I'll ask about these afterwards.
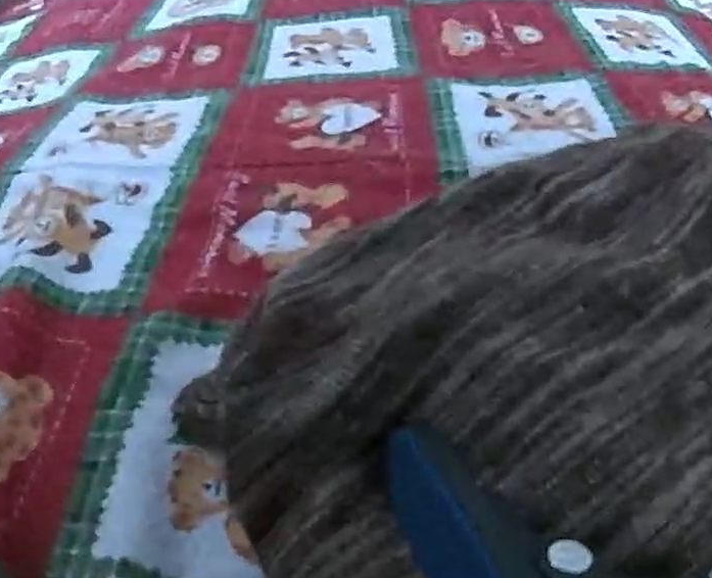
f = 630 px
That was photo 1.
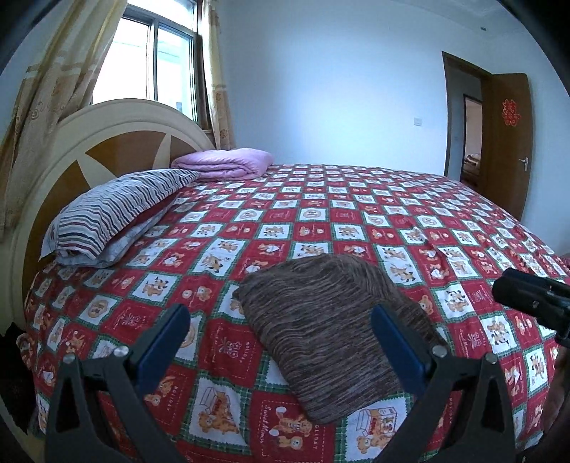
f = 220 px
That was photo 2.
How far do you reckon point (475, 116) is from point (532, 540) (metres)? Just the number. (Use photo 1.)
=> 0.212
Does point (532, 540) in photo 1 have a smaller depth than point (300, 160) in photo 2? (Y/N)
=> Y.
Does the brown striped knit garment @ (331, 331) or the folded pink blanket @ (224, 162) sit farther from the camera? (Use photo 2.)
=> folded pink blanket
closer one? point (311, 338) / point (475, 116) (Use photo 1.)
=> point (311, 338)
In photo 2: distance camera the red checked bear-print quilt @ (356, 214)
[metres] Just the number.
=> 0.618
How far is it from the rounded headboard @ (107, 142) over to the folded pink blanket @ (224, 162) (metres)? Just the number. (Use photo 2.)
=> 0.615
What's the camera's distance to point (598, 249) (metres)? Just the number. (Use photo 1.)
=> 0.140
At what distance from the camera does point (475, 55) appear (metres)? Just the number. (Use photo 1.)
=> 0.311
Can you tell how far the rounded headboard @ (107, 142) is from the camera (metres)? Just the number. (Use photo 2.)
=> 0.656
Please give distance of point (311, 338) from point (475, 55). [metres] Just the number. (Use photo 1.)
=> 0.242
